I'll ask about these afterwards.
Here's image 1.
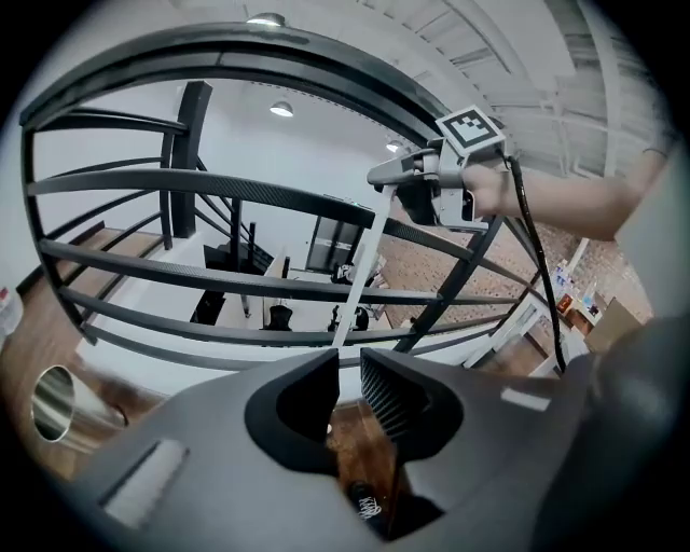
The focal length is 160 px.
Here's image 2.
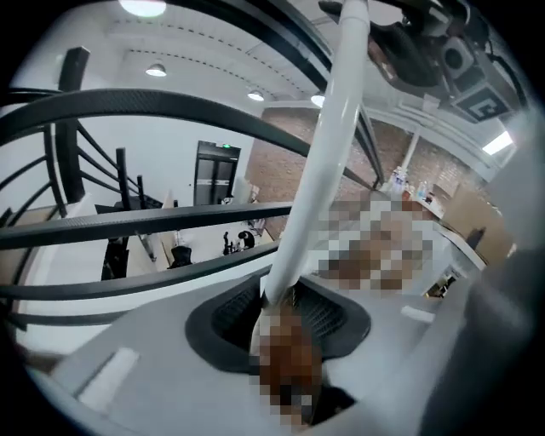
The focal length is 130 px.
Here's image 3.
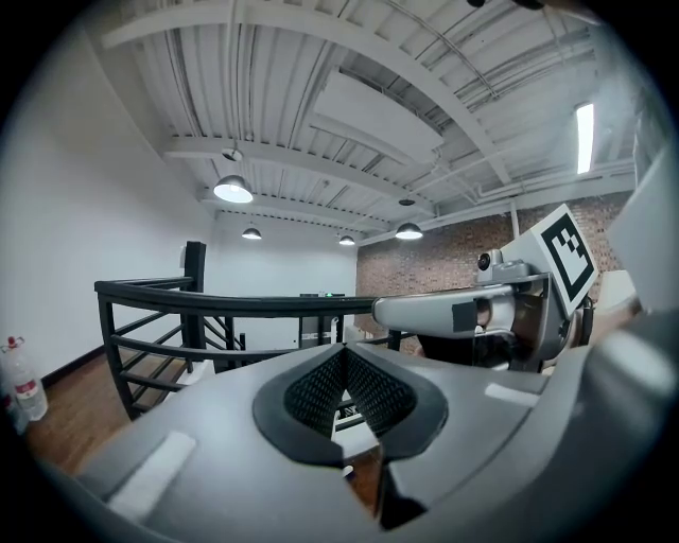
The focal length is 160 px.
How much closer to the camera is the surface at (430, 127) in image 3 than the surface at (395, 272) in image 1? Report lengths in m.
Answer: 3.89 meters
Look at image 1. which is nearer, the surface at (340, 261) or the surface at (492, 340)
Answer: the surface at (492, 340)
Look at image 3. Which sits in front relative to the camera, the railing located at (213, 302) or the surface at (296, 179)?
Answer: the railing located at (213, 302)
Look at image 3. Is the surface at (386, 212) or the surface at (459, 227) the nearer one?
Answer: the surface at (459, 227)
